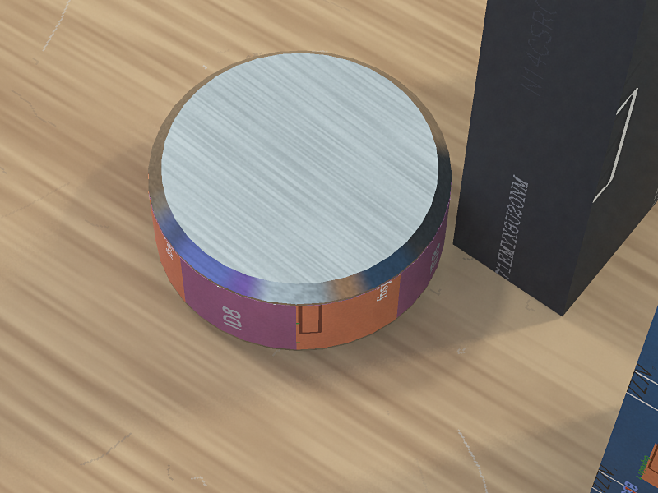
How much distance separates the camera from the can at pixel <299, 199>?
=> 47 cm.
How much distance separates the camera from the spot at pixel <391, 267>?
=> 46 cm.
How much distance separates the camera from the spot at pixel <397, 250>?
=> 46 cm.
How much distance separates the camera from the spot at pixel <335, 140>?
=> 48 cm.
How much distance separates the camera from the spot at pixel <331, 218>?
=> 47 cm.
How much distance separates the camera from the spot at pixel <342, 433>?
=> 47 cm.
